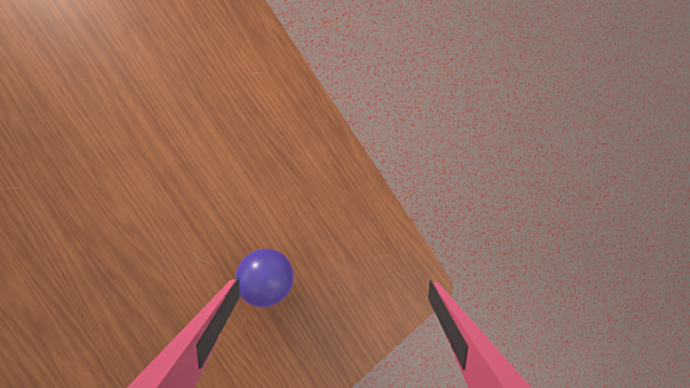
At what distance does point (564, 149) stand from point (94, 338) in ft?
1.479

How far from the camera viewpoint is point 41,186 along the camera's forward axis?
211 millimetres

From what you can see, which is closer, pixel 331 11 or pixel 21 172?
pixel 21 172

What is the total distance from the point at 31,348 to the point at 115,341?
1.78 inches

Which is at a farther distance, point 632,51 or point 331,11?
point 632,51

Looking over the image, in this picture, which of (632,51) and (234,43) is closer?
(234,43)

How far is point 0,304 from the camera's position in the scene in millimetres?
195

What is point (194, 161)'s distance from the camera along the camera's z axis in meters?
0.239

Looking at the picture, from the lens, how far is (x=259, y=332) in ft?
0.759

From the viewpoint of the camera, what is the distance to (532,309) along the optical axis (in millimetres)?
298

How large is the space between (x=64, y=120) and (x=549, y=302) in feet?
1.426

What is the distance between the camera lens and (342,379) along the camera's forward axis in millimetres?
241

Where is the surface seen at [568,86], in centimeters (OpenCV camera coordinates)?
(25.8, -12.4, 36.2)

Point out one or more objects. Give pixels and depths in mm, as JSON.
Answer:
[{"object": "ball", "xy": [264, 277], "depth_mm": 201}]

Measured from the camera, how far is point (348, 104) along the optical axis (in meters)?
0.283

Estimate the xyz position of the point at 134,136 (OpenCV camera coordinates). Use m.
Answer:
(-0.155, -0.043, 0.231)

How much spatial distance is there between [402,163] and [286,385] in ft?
0.664

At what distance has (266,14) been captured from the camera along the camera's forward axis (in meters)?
0.276
